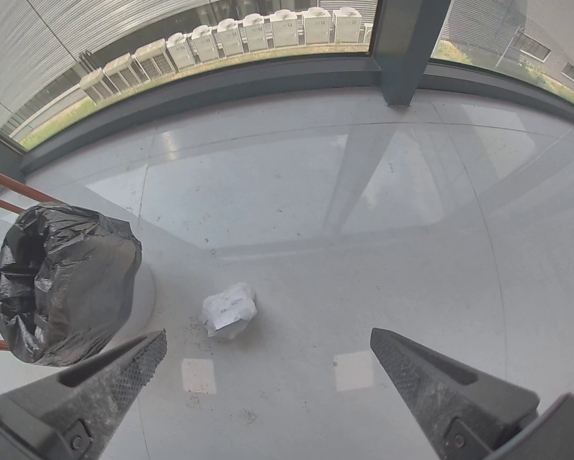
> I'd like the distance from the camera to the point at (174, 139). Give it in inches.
The camera is separated from the point at (174, 139) by 20.5 in.
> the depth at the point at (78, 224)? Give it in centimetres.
Looking through the camera, the point at (78, 224) is about 20.6 cm away.
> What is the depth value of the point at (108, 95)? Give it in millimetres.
The z-distance from the camera to the point at (108, 95) is 483 mm.
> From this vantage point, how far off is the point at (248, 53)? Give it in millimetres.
Measured from the camera, the point at (248, 53) is 479 mm away.
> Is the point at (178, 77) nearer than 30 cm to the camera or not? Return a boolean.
False
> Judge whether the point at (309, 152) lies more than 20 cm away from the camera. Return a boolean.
True
